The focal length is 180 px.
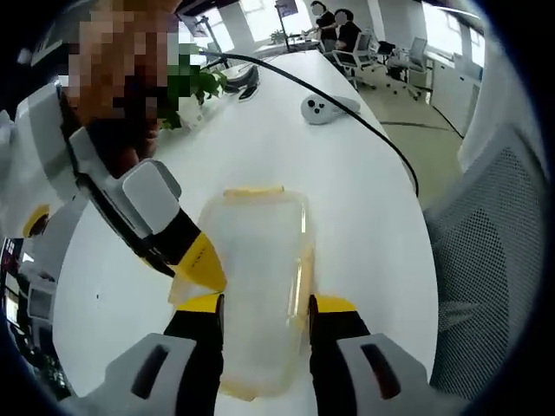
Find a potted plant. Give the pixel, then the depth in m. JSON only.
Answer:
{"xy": [195, 82], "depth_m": 0.413}

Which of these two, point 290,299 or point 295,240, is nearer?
point 290,299

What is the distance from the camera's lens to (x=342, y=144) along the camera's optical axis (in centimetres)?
29.7

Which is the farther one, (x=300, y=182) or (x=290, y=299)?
(x=300, y=182)

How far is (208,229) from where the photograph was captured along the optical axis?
26.2 cm

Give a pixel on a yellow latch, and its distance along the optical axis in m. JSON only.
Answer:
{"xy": [253, 190], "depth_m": 0.282}

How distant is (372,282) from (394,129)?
1.939 meters

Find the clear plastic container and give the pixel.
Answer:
[256,251]

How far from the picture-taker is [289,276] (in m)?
0.196

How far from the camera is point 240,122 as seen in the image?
0.434 m

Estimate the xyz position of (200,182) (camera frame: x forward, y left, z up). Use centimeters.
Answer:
(33.1, 14.2, 5.3)

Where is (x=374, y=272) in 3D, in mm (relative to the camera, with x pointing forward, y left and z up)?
(172, -109, -69)

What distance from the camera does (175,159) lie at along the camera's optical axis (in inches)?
16.68

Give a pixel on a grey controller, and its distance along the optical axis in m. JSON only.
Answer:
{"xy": [329, 107], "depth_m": 0.321}

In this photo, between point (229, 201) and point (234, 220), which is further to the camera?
point (229, 201)

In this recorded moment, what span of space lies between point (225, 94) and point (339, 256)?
779 mm

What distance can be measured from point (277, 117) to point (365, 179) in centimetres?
27.2

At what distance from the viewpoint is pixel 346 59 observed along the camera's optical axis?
1.678m

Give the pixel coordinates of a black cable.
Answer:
(355, 114)

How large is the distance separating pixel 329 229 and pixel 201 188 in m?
0.235

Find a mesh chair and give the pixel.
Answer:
[486,260]

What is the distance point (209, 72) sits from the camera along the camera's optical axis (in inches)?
16.41

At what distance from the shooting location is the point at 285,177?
11.12 inches
